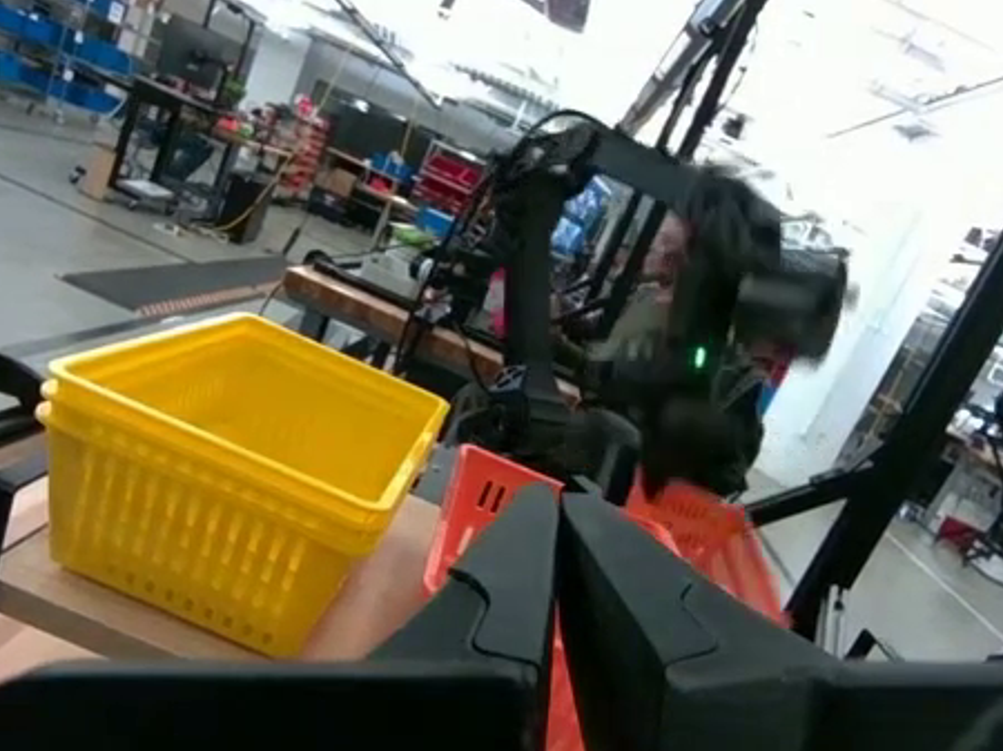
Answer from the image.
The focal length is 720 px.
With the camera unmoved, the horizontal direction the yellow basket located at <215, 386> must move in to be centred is right.
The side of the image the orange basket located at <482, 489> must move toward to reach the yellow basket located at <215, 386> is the left.
